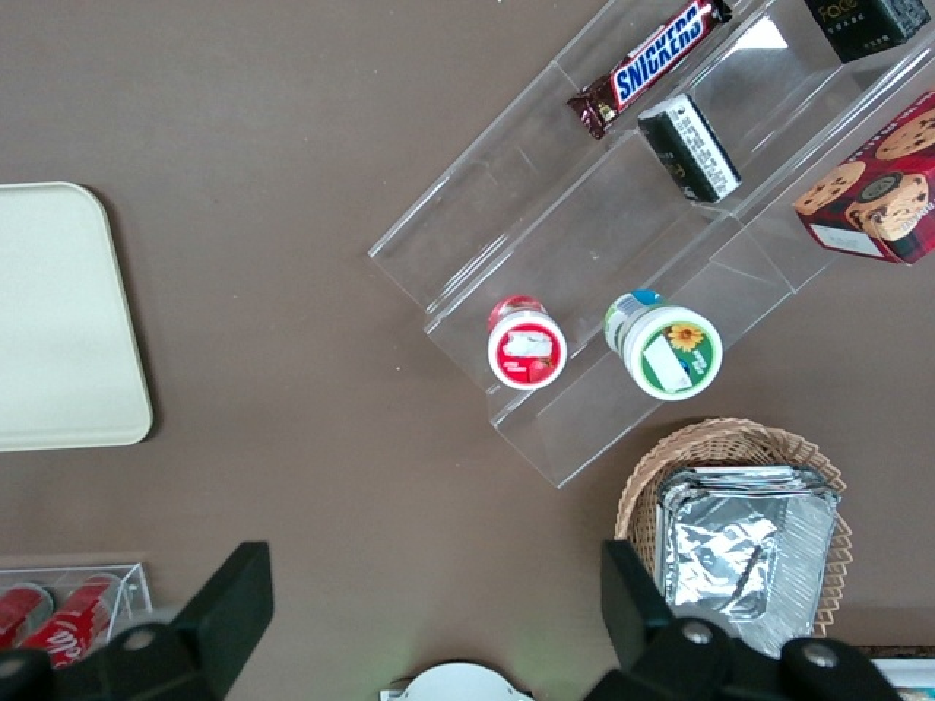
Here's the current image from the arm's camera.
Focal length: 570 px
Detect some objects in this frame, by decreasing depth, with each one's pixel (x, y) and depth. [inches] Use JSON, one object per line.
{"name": "clear plastic bin", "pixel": [133, 598], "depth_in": 25.0}
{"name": "wicker basket", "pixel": [712, 441], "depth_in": 22.6}
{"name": "white plastic tray", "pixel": [72, 374], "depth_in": 22.5}
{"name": "foil wrapped package", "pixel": [745, 548], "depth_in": 22.4}
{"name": "red soda can", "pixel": [72, 630], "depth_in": 21.7}
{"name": "clear plastic bin", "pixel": [542, 208], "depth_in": 20.7}
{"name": "chocolate bar", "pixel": [605, 98], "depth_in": 18.1}
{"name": "red and white container", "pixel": [526, 349], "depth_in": 15.3}
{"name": "chocolate bar", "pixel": [675, 129], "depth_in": 14.7}
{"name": "green sunflower label container", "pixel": [672, 352], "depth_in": 12.8}
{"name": "red cookie box", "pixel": [878, 203], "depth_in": 12.0}

